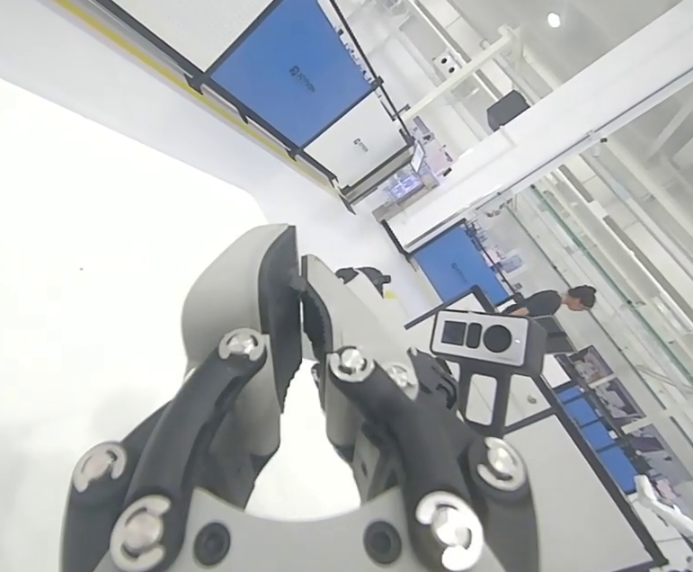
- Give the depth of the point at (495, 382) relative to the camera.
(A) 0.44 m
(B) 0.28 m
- B
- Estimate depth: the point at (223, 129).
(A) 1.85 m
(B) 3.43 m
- A
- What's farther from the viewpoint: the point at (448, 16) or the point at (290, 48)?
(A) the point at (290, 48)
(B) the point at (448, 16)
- B
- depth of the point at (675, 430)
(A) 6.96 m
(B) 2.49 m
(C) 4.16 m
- C
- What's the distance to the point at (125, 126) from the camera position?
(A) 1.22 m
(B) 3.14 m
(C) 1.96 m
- A
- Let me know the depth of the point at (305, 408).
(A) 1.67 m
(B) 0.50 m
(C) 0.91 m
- B
